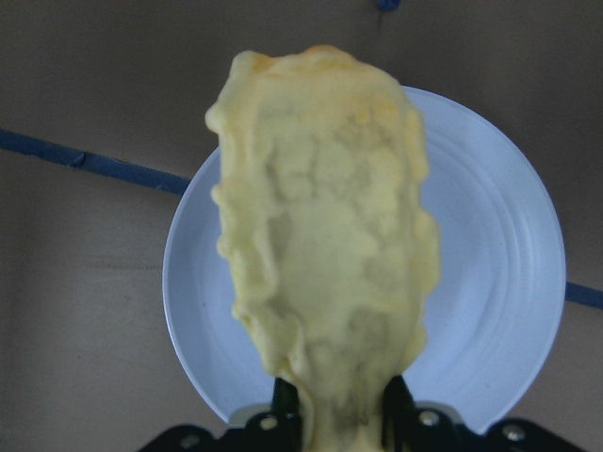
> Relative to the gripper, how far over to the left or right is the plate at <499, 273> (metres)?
0.095 right
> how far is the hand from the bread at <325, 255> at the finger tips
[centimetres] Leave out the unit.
6.4
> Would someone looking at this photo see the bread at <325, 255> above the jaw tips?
yes
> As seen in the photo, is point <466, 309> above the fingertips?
yes
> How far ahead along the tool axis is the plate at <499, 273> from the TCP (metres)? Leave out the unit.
0.081
